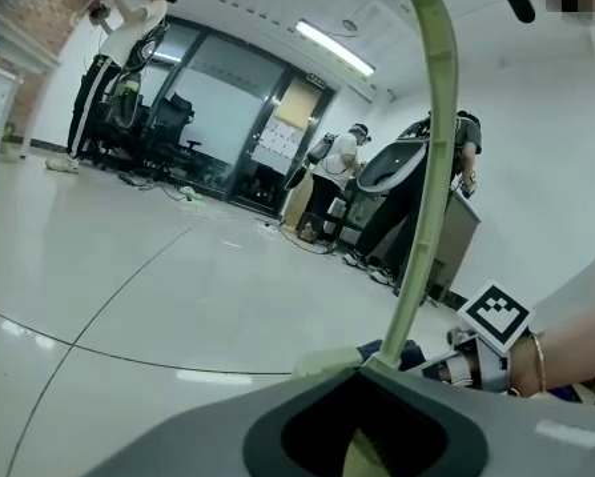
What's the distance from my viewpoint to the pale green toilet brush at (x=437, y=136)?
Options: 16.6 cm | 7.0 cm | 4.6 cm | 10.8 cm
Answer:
10.8 cm
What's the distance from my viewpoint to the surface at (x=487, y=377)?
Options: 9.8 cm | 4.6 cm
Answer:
9.8 cm
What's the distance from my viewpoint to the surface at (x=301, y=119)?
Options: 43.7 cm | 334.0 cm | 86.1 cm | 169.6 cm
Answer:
334.0 cm
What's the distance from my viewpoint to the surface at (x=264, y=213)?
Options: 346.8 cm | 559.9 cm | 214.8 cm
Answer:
346.8 cm
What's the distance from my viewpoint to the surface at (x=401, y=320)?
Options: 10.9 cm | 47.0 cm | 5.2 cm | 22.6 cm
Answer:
10.9 cm
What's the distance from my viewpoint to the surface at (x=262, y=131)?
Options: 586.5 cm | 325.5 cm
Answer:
325.5 cm
